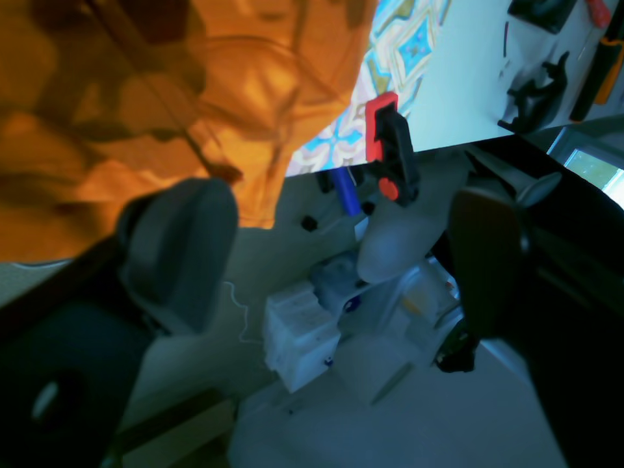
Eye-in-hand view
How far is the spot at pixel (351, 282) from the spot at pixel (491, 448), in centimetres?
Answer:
roughly 137.9 cm
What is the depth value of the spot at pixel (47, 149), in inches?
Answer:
roughly 6.2 in
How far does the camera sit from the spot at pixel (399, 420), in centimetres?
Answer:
roughly 227.4 cm
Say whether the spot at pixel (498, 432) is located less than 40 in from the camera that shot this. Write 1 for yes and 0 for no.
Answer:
0
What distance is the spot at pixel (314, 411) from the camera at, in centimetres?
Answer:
roughly 228.9 cm
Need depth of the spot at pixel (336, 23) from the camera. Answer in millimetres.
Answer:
roughly 203 mm
